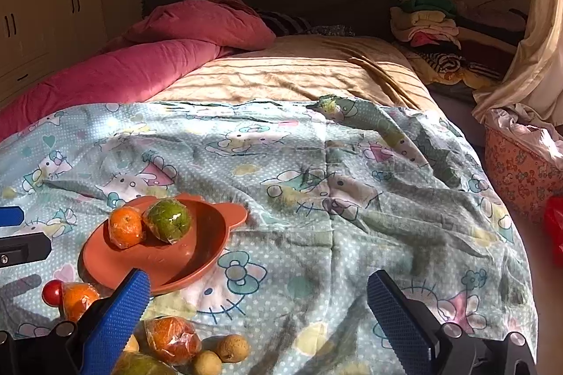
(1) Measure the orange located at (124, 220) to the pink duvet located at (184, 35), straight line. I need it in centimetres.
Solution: 84.8 cm.
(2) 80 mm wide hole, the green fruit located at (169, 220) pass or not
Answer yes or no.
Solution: Yes.
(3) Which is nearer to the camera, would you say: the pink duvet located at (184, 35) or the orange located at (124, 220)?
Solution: The orange.
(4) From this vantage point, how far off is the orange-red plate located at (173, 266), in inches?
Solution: 9.3 in.
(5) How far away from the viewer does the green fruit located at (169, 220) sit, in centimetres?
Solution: 24.7 cm.
